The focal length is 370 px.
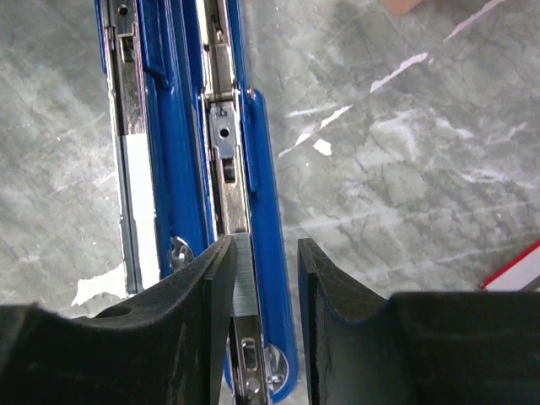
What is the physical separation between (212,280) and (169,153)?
8.6cm

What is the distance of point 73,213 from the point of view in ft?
0.62

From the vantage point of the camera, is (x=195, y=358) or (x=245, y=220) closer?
(x=195, y=358)

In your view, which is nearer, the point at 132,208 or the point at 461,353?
the point at 461,353

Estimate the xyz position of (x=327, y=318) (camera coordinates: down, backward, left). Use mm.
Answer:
(21, -65, -10)

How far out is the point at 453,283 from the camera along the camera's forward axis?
0.17 meters

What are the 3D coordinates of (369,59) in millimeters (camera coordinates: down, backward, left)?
(-67, -168, -46)

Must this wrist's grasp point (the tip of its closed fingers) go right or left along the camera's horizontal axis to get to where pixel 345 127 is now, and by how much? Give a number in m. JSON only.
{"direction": "right", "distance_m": 0.037}

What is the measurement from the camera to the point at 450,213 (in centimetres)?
17.0

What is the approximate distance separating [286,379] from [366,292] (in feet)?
0.37

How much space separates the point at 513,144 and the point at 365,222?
7.7cm

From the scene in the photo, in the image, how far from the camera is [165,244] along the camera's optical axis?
15.9cm

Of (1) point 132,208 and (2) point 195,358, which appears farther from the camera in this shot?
(1) point 132,208

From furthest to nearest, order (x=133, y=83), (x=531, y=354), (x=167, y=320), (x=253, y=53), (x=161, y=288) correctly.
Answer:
(x=253, y=53), (x=133, y=83), (x=161, y=288), (x=167, y=320), (x=531, y=354)

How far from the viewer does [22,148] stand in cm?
18.9

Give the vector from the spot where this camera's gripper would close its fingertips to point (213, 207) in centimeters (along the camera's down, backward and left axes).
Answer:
(-1.6, -0.7, 2.2)

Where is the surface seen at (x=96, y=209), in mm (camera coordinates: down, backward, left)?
(4, -187, 88)

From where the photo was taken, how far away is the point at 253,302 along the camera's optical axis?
0.507 feet

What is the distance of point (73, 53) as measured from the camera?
182mm

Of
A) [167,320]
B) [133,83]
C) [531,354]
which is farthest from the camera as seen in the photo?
[133,83]

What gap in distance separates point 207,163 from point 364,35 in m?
0.09

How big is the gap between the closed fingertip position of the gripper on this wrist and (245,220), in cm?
1.5

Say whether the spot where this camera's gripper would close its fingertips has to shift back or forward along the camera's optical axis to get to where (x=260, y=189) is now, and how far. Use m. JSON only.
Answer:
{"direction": "forward", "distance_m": 0.020}

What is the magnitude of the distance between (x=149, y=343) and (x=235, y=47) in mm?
135

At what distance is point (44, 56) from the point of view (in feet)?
0.60

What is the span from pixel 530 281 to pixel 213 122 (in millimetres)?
156

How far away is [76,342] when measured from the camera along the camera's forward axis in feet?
0.13
